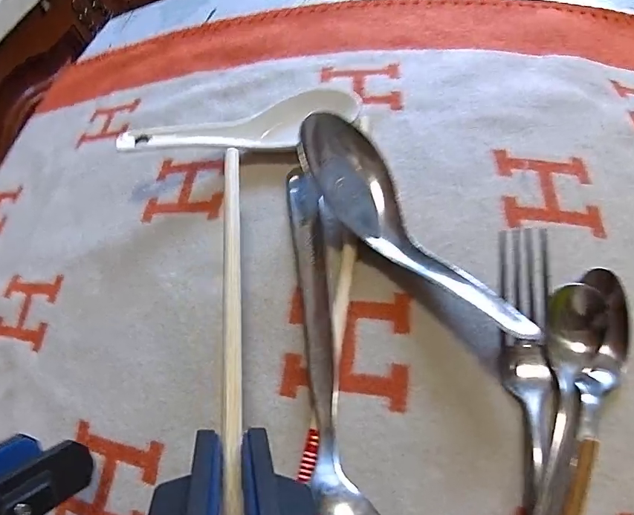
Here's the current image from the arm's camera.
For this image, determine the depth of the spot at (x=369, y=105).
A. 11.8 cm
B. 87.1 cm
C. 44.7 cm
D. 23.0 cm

D

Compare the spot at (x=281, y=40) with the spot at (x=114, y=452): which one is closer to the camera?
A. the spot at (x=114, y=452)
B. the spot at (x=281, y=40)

A

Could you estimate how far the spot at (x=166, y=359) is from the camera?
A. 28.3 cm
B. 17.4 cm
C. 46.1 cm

B

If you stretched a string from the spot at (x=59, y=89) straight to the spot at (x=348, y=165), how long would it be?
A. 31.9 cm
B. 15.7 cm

A

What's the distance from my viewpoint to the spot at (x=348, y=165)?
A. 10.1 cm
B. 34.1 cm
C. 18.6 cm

C

